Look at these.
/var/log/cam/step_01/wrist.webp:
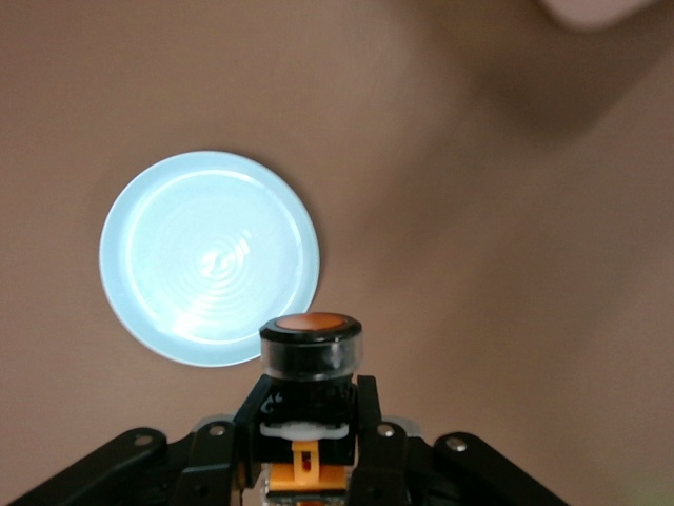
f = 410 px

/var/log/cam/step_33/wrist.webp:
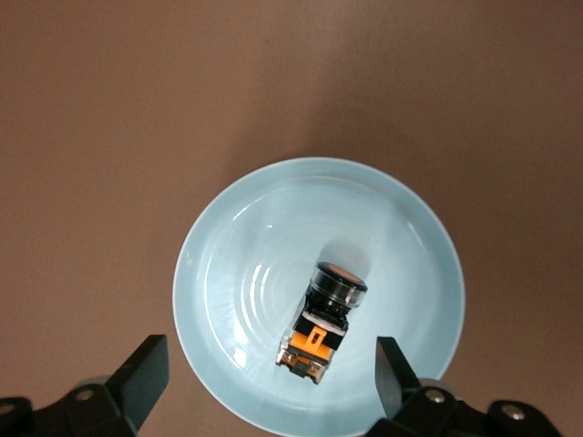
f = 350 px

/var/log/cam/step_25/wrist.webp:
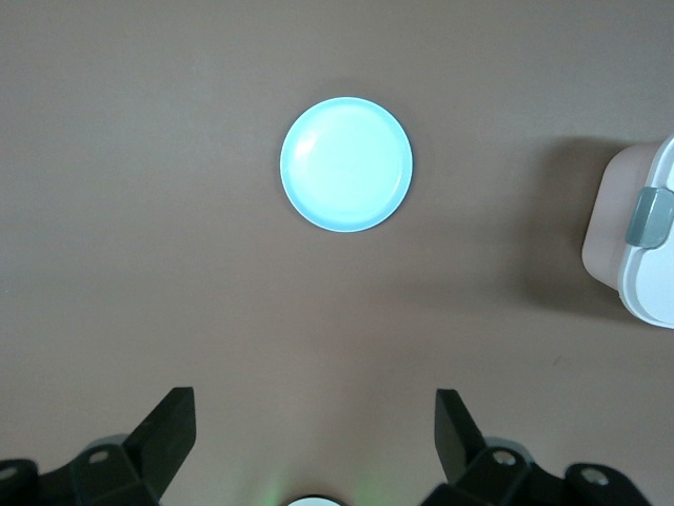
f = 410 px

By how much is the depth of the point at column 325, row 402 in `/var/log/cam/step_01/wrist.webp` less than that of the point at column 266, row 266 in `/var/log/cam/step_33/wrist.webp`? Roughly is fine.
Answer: 0.11 m
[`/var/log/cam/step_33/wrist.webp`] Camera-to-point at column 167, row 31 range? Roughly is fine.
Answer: 0.23 m
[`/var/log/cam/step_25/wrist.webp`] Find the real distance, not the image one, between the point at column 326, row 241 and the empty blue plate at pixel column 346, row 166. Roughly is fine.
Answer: 0.11 m
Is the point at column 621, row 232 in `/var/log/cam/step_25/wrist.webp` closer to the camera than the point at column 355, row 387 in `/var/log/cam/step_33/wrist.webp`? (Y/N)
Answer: N
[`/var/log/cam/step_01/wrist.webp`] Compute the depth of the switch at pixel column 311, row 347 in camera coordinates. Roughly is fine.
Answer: 0.12 m
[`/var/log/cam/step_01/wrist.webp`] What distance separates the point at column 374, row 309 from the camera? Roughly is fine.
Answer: 0.38 m
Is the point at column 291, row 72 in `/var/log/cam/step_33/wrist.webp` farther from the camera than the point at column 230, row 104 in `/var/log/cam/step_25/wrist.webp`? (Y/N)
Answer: N
